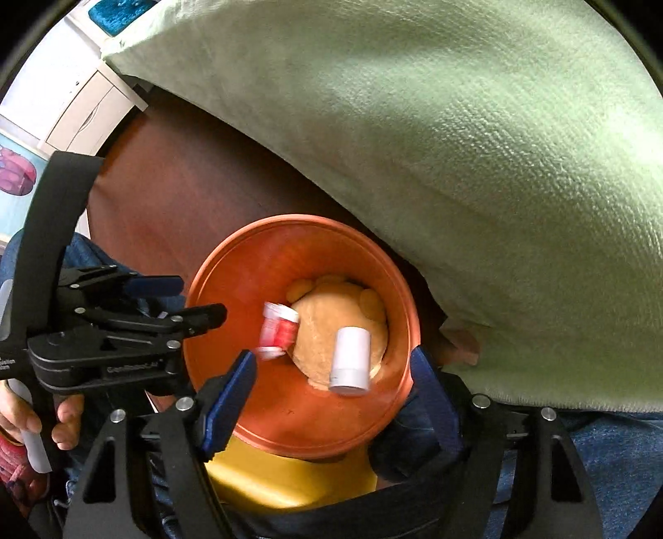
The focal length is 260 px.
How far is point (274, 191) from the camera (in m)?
0.552
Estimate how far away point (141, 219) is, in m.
0.649
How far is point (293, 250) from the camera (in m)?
0.302
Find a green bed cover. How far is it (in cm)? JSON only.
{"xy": [476, 145], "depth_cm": 7.4}
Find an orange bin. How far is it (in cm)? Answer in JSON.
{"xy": [232, 273], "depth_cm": 27.4}
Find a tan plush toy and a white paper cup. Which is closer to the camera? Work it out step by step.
Tan plush toy: pixel (327, 327), depth ≈ 36.5 cm
White paper cup: pixel (351, 360), depth ≈ 30.6 cm
Compare the depths: 30.6 < 36.5
Closer: white paper cup
